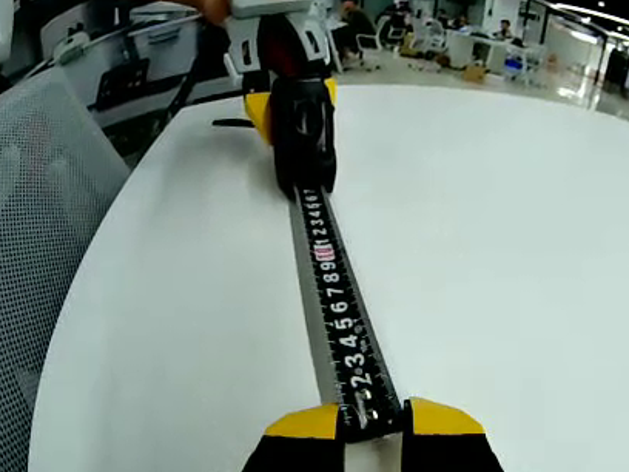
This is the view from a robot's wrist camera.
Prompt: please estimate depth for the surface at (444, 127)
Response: Estimated at 390 mm.

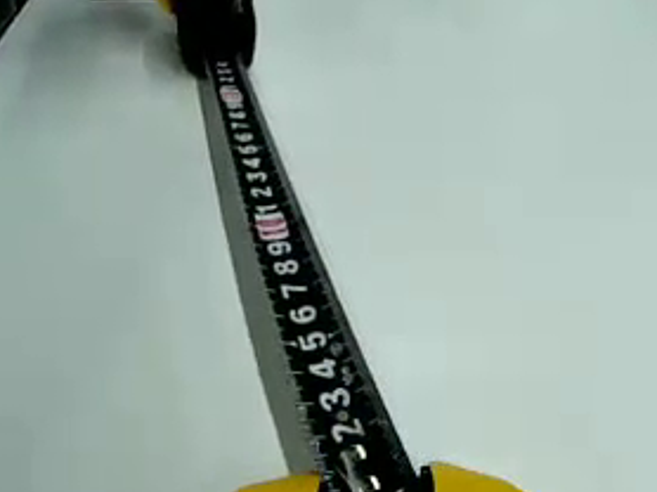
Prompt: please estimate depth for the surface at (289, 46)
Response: Estimated at 331 mm.

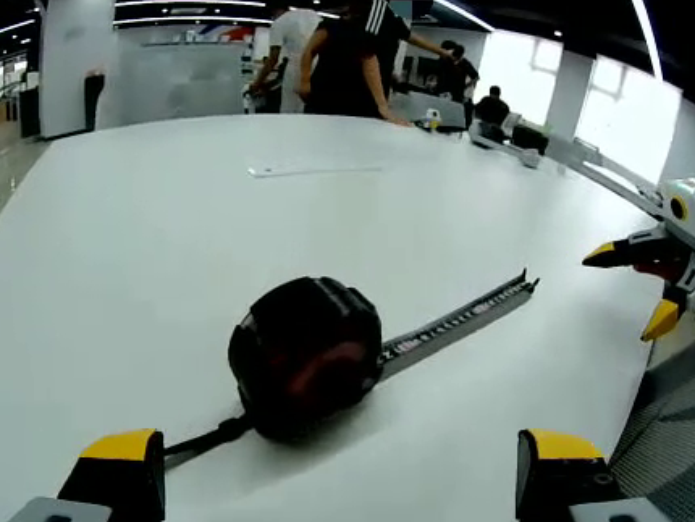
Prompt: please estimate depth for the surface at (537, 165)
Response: Estimated at 1188 mm.

